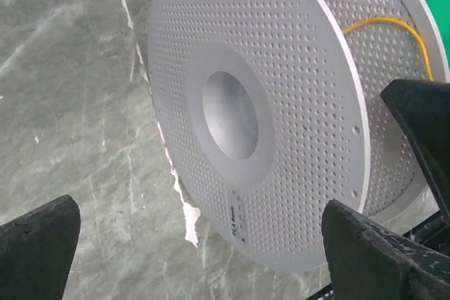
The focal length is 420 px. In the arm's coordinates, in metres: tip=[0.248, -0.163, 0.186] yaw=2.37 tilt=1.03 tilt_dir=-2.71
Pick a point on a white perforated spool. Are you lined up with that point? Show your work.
White perforated spool: pixel (241, 18)
Going straight down, the gripper lands at: (81, 186)
Gap right in the picture: about 0.046 m
Gap up in the picture: about 0.091 m
Picture right, in the arm's axes = (cos(yaw), sin(yaw)) = (cos(2.37), sin(2.37)) = (-0.717, 0.697)
Picture up, in the arm's axes = (-sin(yaw), cos(yaw)) = (-0.697, -0.717)
Move = gap right * picture right + gap up * picture up = 0.046 * (-0.717, 0.697) + 0.091 * (-0.697, -0.717) = (-0.096, -0.033) m
New position = tip + move = (0.248, -0.163) + (-0.096, -0.033) = (0.152, -0.196) m
Distance to move = sqrt((-0.096)^2 + (-0.033)^2) = 0.102 m
Lined up (within 0.02 m)? 0.102 >= 0.02, so no
